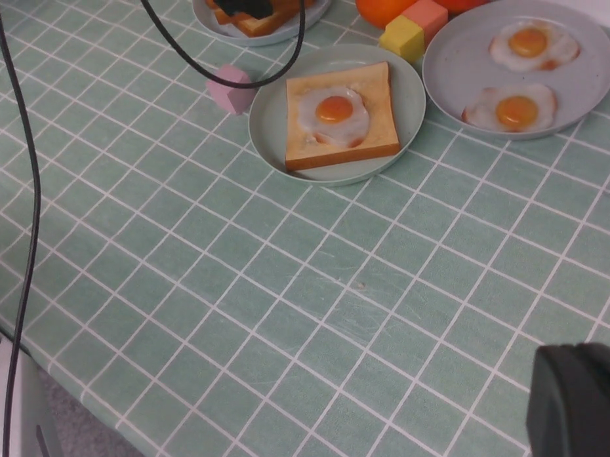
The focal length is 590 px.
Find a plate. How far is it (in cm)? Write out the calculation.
Position in the image: (345, 56)
Edges: (275, 168), (405, 61)
Apparent size = sqrt((405 - 275)**2 + (168 - 61)**2) = 168 px
Real size ~ 18.1 cm
Depth = focal length * real size / apparent size = 590 * 18.1 / 168 = 63.6 cm
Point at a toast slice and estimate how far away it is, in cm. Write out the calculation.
Position in the image: (310, 155)
Edges: (287, 124), (392, 107)
Apparent size = sqrt((392 - 287)**2 + (124 - 107)**2) = 106 px
Real size ~ 10.9 cm
Depth = focal length * real size / apparent size = 590 * 10.9 / 106 = 60.7 cm
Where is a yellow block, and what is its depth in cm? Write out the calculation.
Position in the image: (403, 37)
Edges: (386, 27), (424, 48)
Apparent size = sqrt((424 - 386)**2 + (48 - 27)**2) = 43 px
Real size ~ 4.7 cm
Depth = focal length * real size / apparent size = 590 * 4.7 / 43 = 64.5 cm
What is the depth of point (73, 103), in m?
0.732
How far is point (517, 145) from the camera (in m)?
0.575
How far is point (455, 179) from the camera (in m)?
0.569
